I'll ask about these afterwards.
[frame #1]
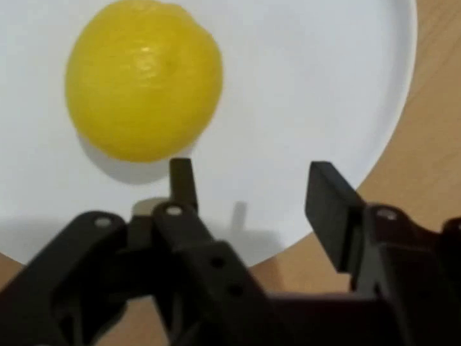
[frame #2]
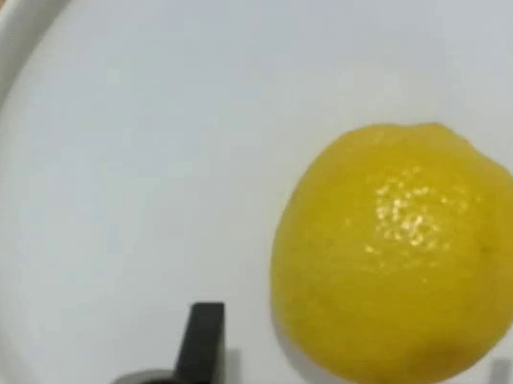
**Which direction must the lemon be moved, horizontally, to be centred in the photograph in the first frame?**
right

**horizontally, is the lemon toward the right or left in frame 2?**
right

